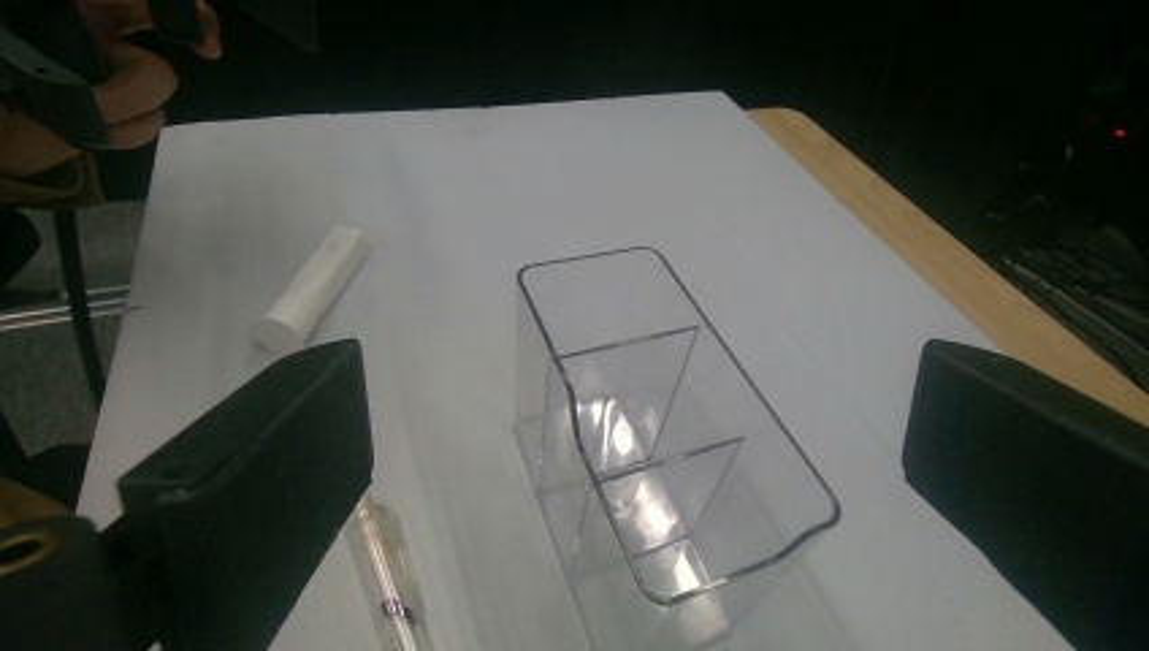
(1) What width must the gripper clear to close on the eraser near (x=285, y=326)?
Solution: about 2.3 cm
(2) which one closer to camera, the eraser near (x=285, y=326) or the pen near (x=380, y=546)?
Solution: the pen
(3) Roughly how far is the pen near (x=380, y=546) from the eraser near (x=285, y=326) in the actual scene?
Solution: about 12.4 cm
